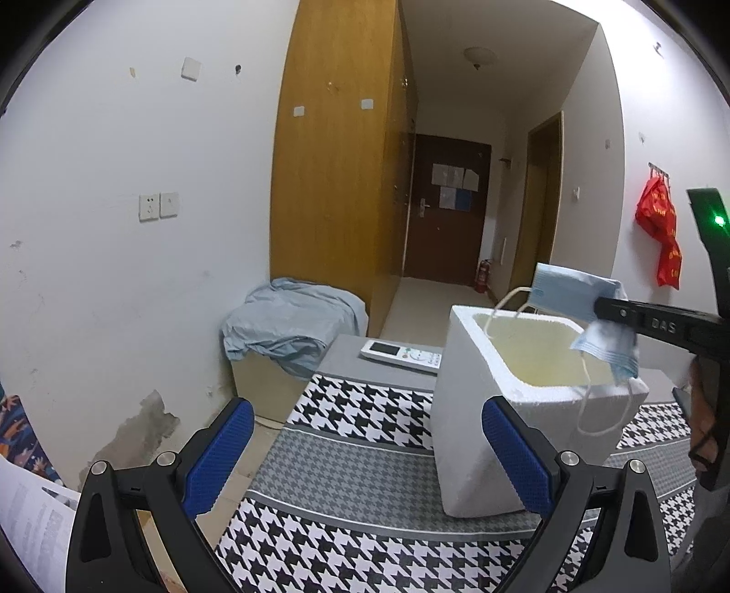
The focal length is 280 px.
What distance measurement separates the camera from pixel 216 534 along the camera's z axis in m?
0.701

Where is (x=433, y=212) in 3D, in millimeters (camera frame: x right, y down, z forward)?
(895, -1421, 3547)

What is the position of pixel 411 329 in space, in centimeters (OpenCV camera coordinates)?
(38.0, 10.5, 239.4)

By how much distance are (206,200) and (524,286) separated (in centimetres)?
284.5

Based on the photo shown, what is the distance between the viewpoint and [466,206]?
342.3 centimetres

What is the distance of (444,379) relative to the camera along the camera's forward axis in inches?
12.03

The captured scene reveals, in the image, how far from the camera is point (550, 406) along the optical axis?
0.152 metres

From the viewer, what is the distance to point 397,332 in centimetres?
232.6

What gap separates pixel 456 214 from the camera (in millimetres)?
3494

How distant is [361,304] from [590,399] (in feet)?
4.240

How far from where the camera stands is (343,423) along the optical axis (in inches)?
13.61

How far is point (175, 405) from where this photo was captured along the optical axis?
0.867 metres

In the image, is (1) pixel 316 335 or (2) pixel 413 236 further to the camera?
(2) pixel 413 236

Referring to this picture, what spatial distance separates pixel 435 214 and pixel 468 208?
460mm

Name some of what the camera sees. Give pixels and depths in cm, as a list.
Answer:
- box (461,411): 23.5 cm
- white remote (402,354): 48.7 cm
- mask (575,296): 19.6 cm
- houndstooth cloth (356,456): 29.6 cm
- cloth-covered stand (292,324): 113.3 cm

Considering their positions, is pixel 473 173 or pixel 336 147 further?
pixel 473 173

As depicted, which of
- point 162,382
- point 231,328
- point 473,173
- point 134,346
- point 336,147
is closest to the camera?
point 134,346

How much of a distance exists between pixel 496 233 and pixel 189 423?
149.51 inches
